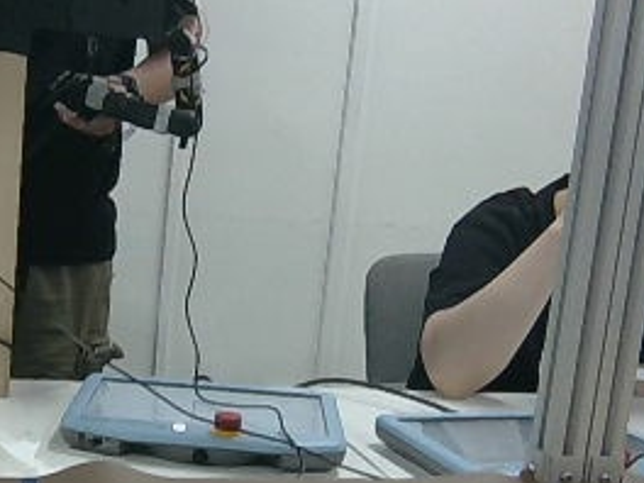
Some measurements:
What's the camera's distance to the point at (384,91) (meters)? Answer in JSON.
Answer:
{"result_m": 2.815}
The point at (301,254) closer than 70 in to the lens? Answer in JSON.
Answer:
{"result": false}
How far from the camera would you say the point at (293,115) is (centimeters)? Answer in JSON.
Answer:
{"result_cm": 274.9}
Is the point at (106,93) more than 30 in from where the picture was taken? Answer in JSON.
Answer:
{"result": true}
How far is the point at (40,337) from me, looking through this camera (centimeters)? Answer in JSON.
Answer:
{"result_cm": 165.0}
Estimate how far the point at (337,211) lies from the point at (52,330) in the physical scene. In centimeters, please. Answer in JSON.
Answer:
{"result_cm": 125.5}
